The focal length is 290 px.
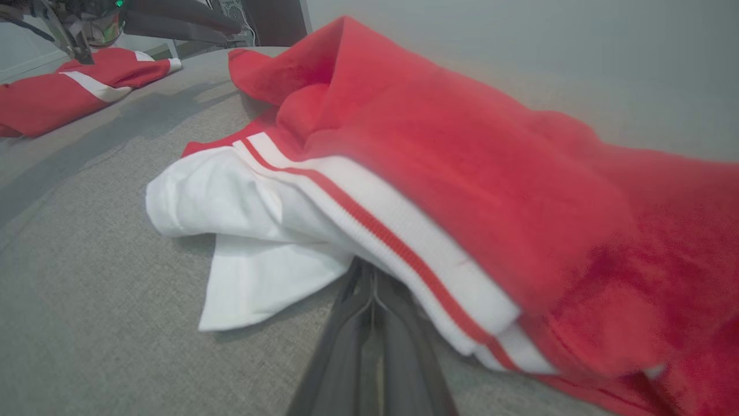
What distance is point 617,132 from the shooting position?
0.17m

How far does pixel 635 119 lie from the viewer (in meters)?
0.18

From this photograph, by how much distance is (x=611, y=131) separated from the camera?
0.570 ft

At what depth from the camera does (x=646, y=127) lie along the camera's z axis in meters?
0.17
